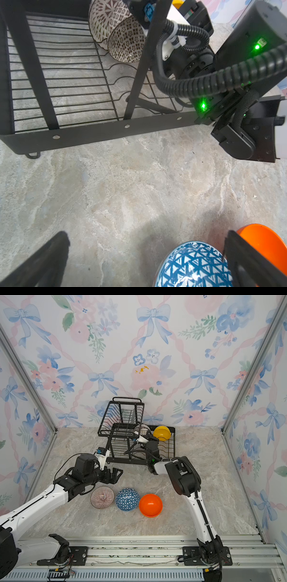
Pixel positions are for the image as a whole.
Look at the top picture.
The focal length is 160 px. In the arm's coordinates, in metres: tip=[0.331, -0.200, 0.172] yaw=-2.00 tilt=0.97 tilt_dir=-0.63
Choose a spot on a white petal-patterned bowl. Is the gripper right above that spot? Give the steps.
White petal-patterned bowl: pixel (104, 22)
Going straight down, the gripper lands at: (114, 237)
Error right in the picture ≈ -0.052 m
Error up in the picture ≈ 0.320 m
Picture right, in the arm's axes = (cos(yaw), sin(yaw)) = (cos(-2.00), sin(-2.00)) = (-0.416, -0.909)
Picture up, in the arm's axes = (-sin(yaw), cos(yaw)) = (0.909, -0.416)
Move = error right * picture right + error up * picture up = -0.052 * (-0.416, -0.909) + 0.320 * (0.909, -0.416) = (0.313, -0.086) m
New position = tip + move = (0.331, -0.200) + (0.313, -0.086) = (0.644, -0.286) m
Distance to move = sqrt(0.313^2 + (-0.086)^2) = 0.325 m
Lined up (within 0.02 m)? 0.325 >= 0.02, so no
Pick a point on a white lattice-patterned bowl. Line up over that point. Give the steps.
White lattice-patterned bowl: pixel (125, 41)
Going straight down, the gripper lands at: (114, 237)
Error right in the picture ≈ -0.011 m (as if seen from straight overhead; perspective puts the point's pixel right of the landing spot)
Error up in the picture ≈ 0.324 m
Picture right, in the arm's axes = (cos(yaw), sin(yaw)) = (cos(-2.00), sin(-2.00)) = (-0.416, -0.909)
Picture up, in the arm's axes = (-sin(yaw), cos(yaw)) = (0.909, -0.416)
Move = error right * picture right + error up * picture up = -0.011 * (-0.416, -0.909) + 0.324 * (0.909, -0.416) = (0.299, -0.125) m
New position = tip + move = (0.331, -0.200) + (0.299, -0.125) = (0.630, -0.325) m
Distance to move = sqrt(0.299^2 + (-0.125)^2) = 0.324 m
Lined up already (within 0.02 m)? 0.324 >= 0.02, so no
